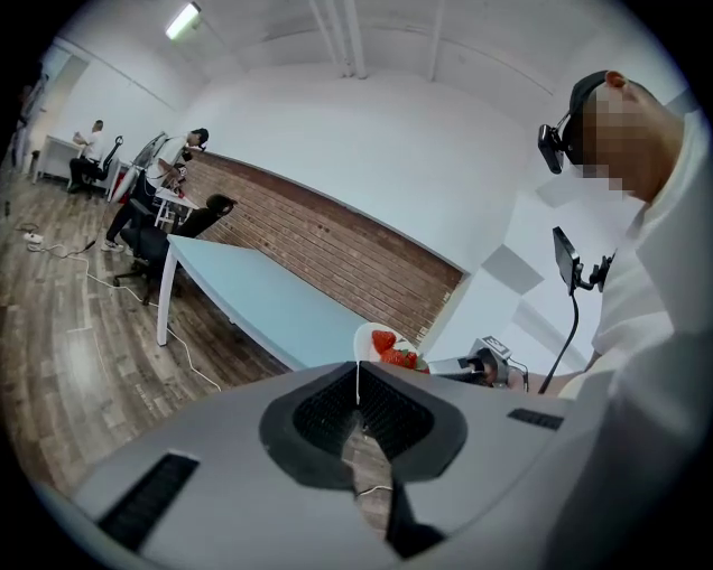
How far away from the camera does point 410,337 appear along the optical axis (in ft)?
4.000

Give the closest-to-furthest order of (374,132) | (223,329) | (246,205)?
(374,132) → (223,329) → (246,205)

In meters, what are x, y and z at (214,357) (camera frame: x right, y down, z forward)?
(-1.031, 0.536, 0.968)

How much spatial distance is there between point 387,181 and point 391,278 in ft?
2.266

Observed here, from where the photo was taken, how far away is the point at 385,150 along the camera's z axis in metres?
1.041

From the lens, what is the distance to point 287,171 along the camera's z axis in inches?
46.26

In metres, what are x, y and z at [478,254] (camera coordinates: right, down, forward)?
(0.818, -0.201, 0.987)

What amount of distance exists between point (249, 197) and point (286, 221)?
0.555m

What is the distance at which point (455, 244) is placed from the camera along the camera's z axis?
1010mm

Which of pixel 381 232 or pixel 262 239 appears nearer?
pixel 381 232

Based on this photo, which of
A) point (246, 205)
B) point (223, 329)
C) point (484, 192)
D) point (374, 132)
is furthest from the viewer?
point (246, 205)

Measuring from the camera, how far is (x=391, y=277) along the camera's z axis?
122.2cm

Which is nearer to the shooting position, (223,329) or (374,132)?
(374,132)

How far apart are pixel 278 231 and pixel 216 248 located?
56.8 cm

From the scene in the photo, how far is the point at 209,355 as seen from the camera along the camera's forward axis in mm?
950

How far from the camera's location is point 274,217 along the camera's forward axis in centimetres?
135.0

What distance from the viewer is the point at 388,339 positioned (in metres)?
0.216

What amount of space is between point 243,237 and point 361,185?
1179 millimetres

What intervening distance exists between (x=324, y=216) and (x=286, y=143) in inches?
31.45

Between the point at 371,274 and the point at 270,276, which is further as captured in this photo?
the point at 371,274

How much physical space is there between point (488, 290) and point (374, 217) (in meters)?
0.895

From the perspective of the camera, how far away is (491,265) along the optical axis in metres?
0.900

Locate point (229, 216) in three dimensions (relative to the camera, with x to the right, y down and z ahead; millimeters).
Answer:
(-1311, -701, 1430)
